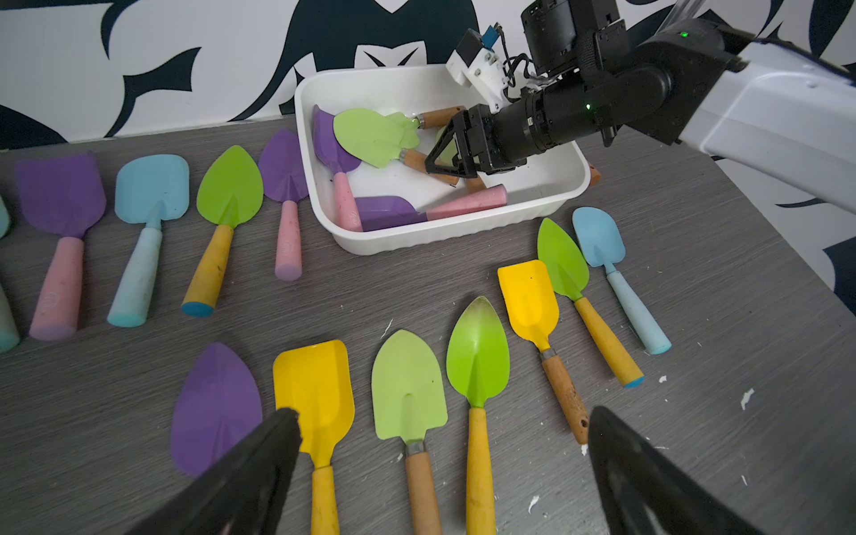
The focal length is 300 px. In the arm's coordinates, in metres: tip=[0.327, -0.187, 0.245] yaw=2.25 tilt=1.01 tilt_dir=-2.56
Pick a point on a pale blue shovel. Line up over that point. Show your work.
Pale blue shovel: pixel (595, 229)
Spot straight below the gripper: (400, 439)
Error right in the image ≈ 0.270 m
Error up in the image ≈ 0.252 m
Image right, in the arm's axes = (cos(yaw), sin(yaw)) = (cos(2.25), sin(2.25)) = (-0.628, 0.778)
Image up, in the arm's axes = (-sin(yaw), cos(yaw)) = (-0.778, -0.628)
Move = error right · image right + error up · image up = 0.270 · (-0.628, 0.778) + 0.252 · (-0.778, -0.628) = (-0.366, 0.052) m
Target = tip + move = (0.327, -0.187) + (-0.366, 0.052) = (-0.039, -0.135) m
Distance to move = √((-0.366)² + 0.052²) = 0.370 m
Lined up to begin with (within 0.02 m)? 0.370 ≥ 0.02, so no
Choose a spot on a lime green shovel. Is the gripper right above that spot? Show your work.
Lime green shovel: pixel (477, 355)
Spot straight below the gripper: (400, 439)
Error right in the image ≈ 0.081 m
Error up in the image ≈ 0.077 m
Image right, in the arm's axes = (cos(yaw), sin(yaw)) = (cos(2.25), sin(2.25)) = (-0.628, 0.778)
Image up, in the arm's axes = (-sin(yaw), cos(yaw)) = (-0.778, -0.628)
Move = error right · image right + error up · image up = 0.081 · (-0.628, 0.778) + 0.077 · (-0.778, -0.628) = (-0.111, 0.015) m
Target = tip + move = (0.327, -0.187) + (-0.111, 0.015) = (0.216, -0.172) m
Distance to move = √((-0.111)² + 0.015²) = 0.112 m
Lined up (within 0.02 m)? 0.112 ≥ 0.02, so no
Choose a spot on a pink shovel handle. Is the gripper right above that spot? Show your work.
Pink shovel handle: pixel (290, 261)
Spot straight below the gripper: (400, 439)
Error right in the image ≈ -0.127 m
Error up in the image ≈ 0.153 m
Image right, in the arm's axes = (cos(yaw), sin(yaw)) = (cos(2.25), sin(2.25)) = (-0.628, 0.778)
Image up, in the arm's axes = (-sin(yaw), cos(yaw)) = (-0.778, -0.628)
Move = error right · image right + error up · image up = -0.127 · (-0.628, 0.778) + 0.153 · (-0.778, -0.628) = (-0.039, -0.195) m
Target = tip + move = (0.327, -0.187) + (-0.039, -0.195) = (0.288, -0.382) m
Distance to move = √((-0.039)² + (-0.195)²) = 0.199 m
Lined up (within 0.02 m)? 0.199 ≥ 0.02, so no
